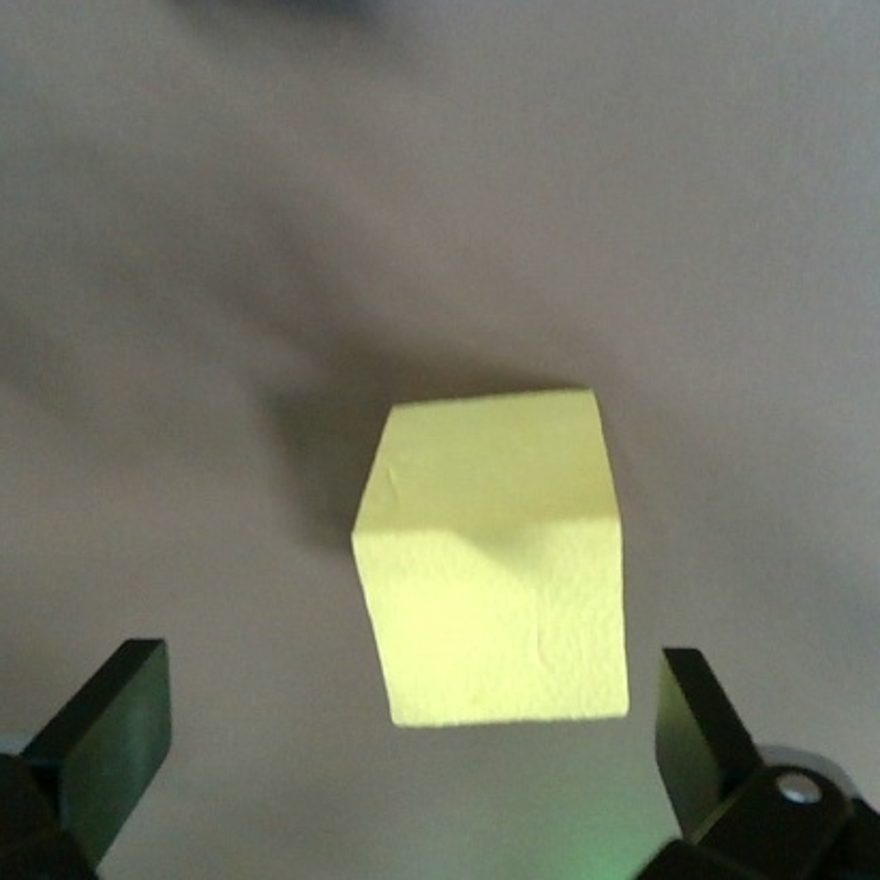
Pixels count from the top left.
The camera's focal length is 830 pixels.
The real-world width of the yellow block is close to 0.05 m.
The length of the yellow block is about 0.08 m.
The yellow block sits 0.17 m from the camera.
